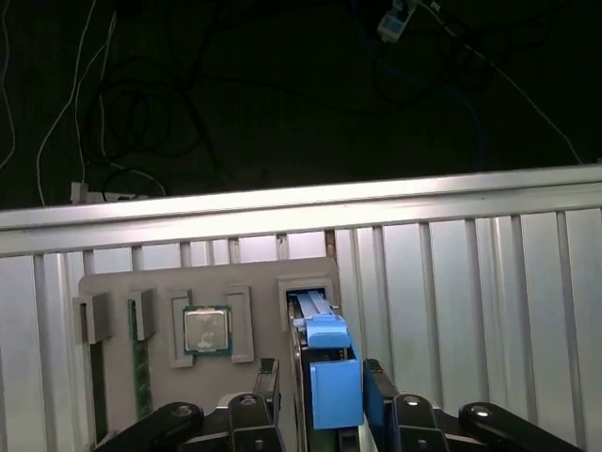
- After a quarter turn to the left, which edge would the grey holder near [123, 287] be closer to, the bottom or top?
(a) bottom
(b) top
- a
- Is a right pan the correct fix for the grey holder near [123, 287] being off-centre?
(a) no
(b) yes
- a
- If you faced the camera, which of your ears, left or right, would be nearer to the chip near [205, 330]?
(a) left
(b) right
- b
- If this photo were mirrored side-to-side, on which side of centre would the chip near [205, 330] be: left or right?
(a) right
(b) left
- a
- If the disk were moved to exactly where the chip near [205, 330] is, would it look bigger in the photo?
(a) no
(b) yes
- a
